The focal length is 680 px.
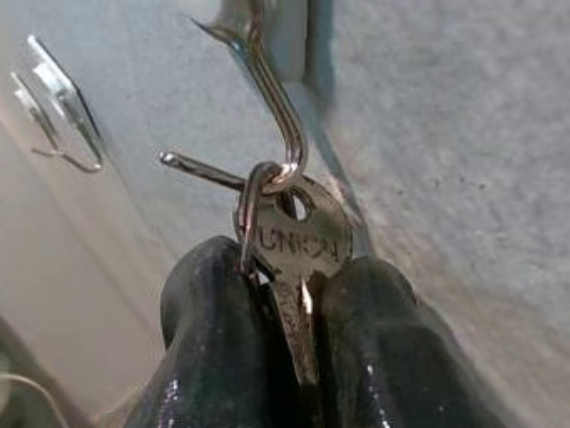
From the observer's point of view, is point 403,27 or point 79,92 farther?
point 79,92

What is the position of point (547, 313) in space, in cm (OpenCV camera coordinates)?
(3.4, 1.3, 8.7)

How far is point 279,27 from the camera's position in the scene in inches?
3.68

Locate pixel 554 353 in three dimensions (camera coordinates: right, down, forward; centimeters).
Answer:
(3.7, 1.9, 9.1)

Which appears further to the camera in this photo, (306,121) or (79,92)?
(79,92)

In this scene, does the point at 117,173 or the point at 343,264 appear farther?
the point at 117,173

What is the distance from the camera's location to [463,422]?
68mm

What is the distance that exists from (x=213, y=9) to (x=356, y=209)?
0.133 feet

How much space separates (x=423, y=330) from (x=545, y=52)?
0.04 m

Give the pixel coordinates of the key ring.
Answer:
(256, 194)

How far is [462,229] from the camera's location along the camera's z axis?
9.2 cm

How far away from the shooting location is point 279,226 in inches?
4.25

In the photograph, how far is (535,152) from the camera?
7.2cm

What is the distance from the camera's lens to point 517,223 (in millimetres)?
81

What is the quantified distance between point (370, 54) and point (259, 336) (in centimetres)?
3.8

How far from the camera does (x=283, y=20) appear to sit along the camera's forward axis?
9.2 cm

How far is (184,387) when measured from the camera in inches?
2.55
